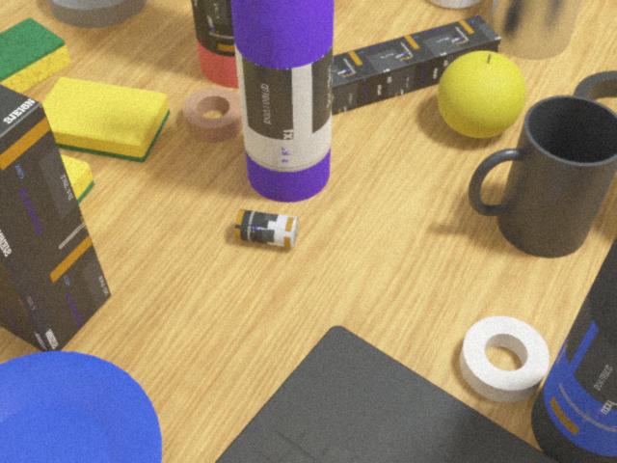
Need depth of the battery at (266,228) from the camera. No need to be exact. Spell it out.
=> sixty-three centimetres
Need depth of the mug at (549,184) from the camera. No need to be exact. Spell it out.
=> fifty-eight centimetres
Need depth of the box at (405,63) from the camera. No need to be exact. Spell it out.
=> seventy-four centimetres
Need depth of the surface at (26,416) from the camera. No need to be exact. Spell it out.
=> fifty-five centimetres
